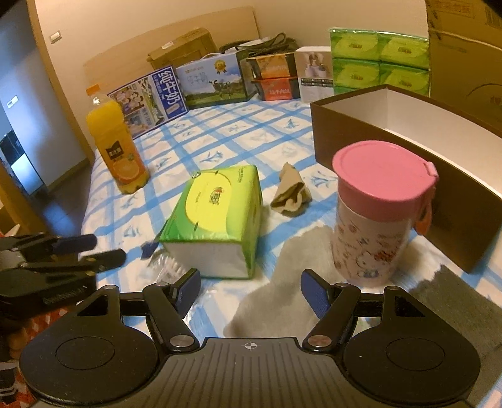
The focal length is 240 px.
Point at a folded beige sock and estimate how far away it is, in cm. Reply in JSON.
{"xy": [290, 191], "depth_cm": 34.3}
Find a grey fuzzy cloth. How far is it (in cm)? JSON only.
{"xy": [282, 282], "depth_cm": 24.9}
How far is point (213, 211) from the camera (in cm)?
26.6
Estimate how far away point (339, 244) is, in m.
0.236
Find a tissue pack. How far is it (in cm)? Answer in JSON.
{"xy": [216, 213], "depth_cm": 26.1}
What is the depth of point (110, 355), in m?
0.044
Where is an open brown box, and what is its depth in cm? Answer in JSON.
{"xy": [408, 126], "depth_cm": 42.0}
